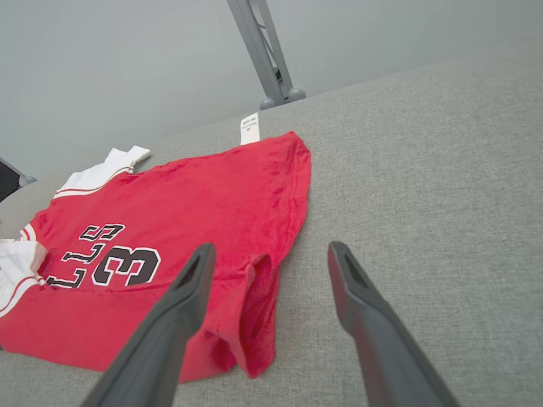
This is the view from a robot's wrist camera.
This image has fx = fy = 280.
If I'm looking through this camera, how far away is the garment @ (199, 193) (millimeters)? 292
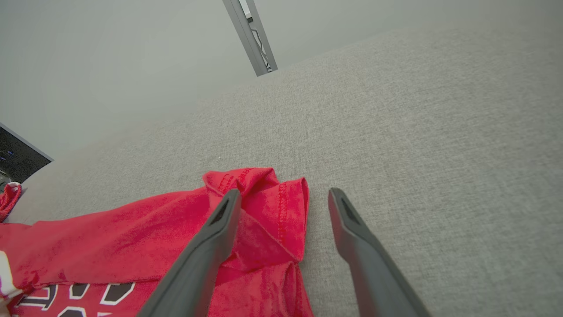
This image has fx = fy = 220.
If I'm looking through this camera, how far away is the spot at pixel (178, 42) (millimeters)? 562
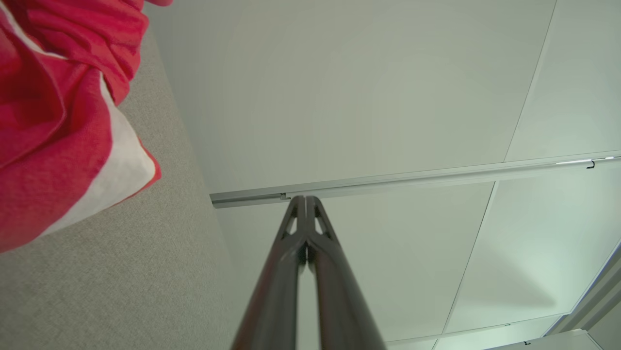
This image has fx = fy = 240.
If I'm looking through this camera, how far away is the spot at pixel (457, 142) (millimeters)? 745
